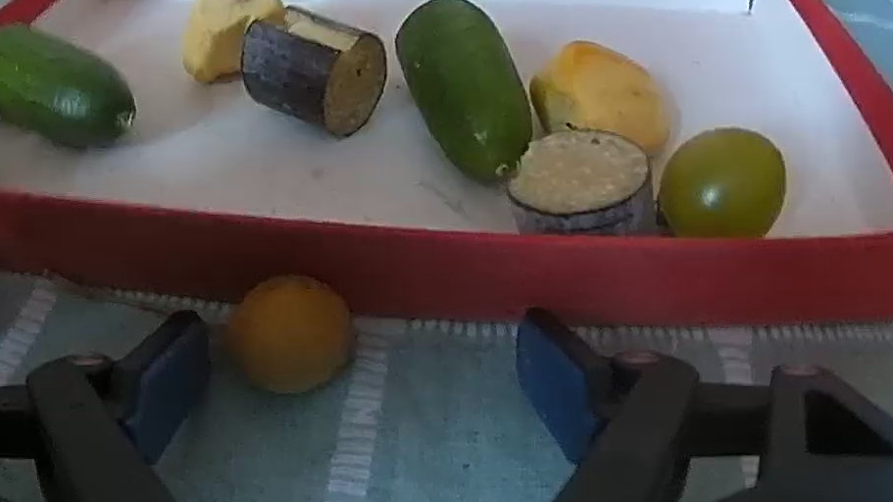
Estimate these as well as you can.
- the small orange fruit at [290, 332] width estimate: 2.7 cm
